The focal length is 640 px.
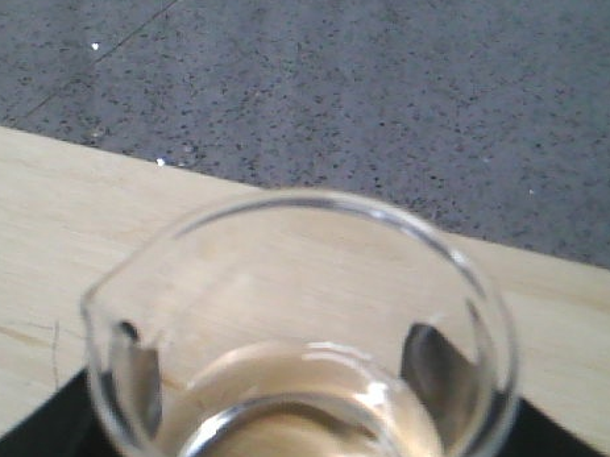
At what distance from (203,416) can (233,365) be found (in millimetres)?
11

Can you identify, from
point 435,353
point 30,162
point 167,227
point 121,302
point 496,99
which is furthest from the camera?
point 496,99

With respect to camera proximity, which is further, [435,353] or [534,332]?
[534,332]

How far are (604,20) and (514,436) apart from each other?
1.061ft

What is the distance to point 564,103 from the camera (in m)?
0.28

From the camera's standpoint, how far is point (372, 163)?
0.775 feet

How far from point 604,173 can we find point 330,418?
0.530ft

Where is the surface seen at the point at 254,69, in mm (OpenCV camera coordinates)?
(-23, -73, 290)

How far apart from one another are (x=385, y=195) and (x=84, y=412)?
0.15m

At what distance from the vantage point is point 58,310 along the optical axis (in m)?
0.15

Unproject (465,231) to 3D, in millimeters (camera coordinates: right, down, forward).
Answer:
(52, 1, 210)

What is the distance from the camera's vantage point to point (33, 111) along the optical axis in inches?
10.04

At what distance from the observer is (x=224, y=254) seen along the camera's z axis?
106 mm

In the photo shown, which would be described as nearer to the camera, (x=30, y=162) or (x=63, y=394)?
(x=63, y=394)

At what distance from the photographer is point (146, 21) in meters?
0.32

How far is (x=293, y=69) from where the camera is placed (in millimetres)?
291

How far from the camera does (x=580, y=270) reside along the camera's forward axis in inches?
6.73

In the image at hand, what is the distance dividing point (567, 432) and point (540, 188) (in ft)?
0.52

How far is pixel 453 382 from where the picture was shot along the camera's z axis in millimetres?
95

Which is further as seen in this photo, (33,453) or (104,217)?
(104,217)

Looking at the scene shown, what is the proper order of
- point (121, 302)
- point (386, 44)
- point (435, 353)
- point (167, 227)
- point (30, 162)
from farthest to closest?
point (386, 44), point (30, 162), point (167, 227), point (121, 302), point (435, 353)

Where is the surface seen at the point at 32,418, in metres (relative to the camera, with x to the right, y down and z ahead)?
(-0.035, 0.024, 0.084)

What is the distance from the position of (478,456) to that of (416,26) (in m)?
0.28
